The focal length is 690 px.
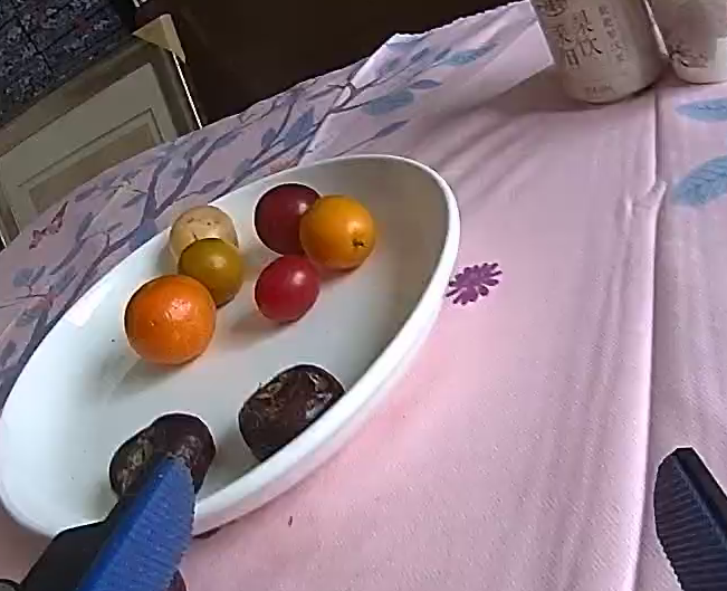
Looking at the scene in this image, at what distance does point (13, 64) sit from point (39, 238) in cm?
101.1

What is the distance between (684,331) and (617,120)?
17.6 centimetres

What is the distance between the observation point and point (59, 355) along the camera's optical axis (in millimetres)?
377

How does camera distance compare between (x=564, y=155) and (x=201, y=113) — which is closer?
(x=564, y=155)

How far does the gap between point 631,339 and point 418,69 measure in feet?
1.233

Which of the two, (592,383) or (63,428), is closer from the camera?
(592,383)

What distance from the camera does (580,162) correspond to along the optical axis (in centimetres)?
33.4

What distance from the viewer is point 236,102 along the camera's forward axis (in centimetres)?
130.0

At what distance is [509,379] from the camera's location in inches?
9.65

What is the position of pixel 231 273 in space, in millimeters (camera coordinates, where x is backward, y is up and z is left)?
(-361, 12, 70)

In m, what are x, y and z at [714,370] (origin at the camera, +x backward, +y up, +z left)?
(-0.198, -0.025, -0.111)

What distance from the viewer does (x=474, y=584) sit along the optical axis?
0.613ft

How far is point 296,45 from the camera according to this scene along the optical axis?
1213 mm

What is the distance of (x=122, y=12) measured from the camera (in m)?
1.339

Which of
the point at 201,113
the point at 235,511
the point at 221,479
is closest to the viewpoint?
the point at 235,511

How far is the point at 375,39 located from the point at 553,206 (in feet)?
3.154

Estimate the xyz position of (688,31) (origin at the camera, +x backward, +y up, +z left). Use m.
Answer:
(-0.317, 0.140, -0.170)

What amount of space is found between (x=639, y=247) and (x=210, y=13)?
3.809ft

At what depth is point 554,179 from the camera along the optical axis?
1.092 feet

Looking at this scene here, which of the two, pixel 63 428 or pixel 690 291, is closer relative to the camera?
pixel 690 291

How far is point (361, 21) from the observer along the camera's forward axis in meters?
1.164

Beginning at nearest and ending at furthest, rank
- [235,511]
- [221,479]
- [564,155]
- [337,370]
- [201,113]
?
[235,511]
[221,479]
[337,370]
[564,155]
[201,113]

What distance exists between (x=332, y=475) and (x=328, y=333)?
0.250 ft
